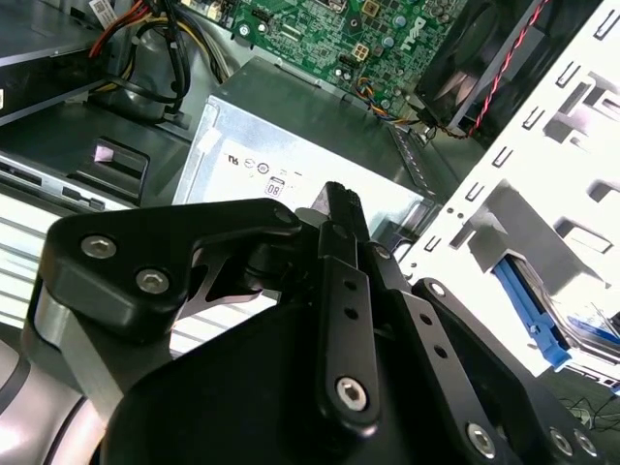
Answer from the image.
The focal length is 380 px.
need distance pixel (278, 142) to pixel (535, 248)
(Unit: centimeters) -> Looks like 23.9 centimeters.
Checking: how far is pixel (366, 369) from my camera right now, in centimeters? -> Approximately 6.9 centimeters.
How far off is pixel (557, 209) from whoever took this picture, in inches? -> The depth is 15.4 inches.
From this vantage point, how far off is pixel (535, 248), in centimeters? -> The depth is 31.5 centimeters.
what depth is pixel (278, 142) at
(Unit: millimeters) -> Its depth is about 207 millimeters.
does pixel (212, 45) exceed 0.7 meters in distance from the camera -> No
